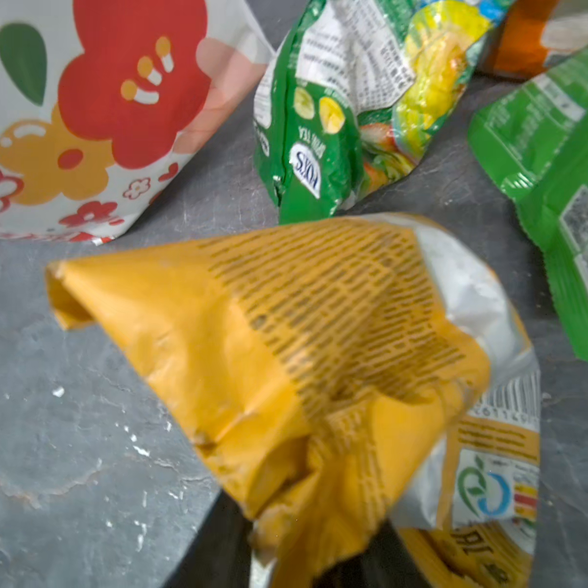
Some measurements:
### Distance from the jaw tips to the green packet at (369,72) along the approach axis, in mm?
Roughly 104 mm.

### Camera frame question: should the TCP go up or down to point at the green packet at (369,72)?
Up.

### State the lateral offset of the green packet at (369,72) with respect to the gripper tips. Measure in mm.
Right by 30 mm.

